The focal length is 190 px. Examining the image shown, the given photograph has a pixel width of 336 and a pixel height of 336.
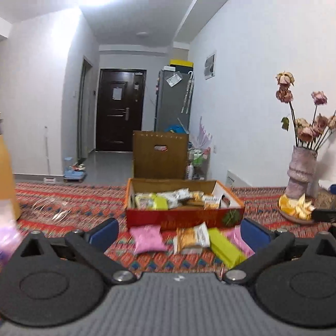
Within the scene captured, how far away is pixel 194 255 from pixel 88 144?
14.112 feet

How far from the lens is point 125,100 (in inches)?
178.82

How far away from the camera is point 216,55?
204.2 cm

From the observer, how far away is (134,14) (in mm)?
2475

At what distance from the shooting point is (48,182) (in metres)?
2.506

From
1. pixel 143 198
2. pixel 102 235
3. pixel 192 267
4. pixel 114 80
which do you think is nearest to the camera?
pixel 102 235

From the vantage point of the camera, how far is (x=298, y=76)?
82.3 cm

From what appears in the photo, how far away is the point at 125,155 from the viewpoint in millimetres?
4499

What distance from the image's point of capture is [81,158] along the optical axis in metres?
3.837

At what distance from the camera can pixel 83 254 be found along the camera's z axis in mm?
70

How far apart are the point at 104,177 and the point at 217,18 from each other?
2890mm

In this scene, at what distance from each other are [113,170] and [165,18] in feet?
9.372

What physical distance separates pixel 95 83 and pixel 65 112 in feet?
6.627

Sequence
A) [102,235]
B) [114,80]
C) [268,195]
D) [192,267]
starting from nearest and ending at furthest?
1. [102,235]
2. [192,267]
3. [268,195]
4. [114,80]

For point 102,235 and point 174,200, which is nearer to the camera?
point 102,235

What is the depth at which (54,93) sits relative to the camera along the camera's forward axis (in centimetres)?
227.2

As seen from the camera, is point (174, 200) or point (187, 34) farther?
point (187, 34)

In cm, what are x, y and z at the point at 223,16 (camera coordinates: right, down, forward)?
(62.9, -182.2, 171.6)

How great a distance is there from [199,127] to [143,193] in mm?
2156

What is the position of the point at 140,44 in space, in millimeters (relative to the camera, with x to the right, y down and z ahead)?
(-699, -2909, 3870)

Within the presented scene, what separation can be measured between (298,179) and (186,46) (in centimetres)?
359.6

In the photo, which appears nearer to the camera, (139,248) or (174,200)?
(139,248)

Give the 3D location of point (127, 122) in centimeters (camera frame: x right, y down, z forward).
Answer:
(-100.8, -114.8, 469.9)
